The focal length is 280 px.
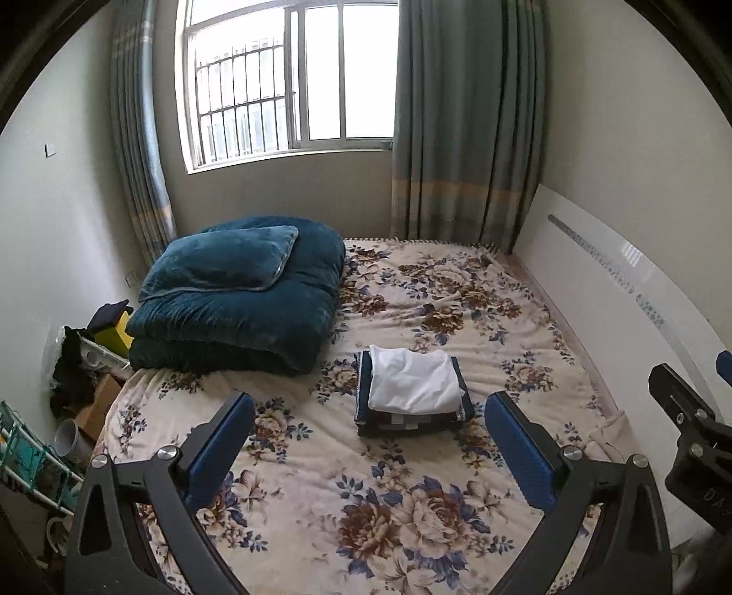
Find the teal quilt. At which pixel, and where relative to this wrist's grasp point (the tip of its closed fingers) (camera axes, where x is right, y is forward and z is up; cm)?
(238, 311), offset (-41.3, 65.7, 2.5)

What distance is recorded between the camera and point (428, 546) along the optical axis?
46.8cm

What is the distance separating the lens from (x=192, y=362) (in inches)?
32.51

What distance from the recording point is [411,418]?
2.243ft

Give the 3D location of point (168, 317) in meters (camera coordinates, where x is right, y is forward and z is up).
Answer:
(-0.685, 0.750, -0.031)

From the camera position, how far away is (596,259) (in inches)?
39.85

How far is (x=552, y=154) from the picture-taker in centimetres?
131.1

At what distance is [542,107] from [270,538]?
237.8 centimetres

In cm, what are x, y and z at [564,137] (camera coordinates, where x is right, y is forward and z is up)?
(113.3, 113.7, 101.8)

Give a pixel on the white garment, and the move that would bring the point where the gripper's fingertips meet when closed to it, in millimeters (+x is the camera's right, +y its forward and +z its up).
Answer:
(414, 382), offset (110, 603, -165)

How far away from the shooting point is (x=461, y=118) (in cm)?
134.6

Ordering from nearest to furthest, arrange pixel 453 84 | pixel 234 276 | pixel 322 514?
pixel 322 514 < pixel 234 276 < pixel 453 84

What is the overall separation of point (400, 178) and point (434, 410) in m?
1.393

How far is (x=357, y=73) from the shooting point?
4.452 feet

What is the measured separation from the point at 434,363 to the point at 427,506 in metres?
0.405

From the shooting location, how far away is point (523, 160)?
147.5cm

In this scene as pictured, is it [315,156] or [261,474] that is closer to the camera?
[261,474]

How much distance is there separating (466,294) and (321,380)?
77.6 cm

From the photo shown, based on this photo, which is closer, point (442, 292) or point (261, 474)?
point (261, 474)
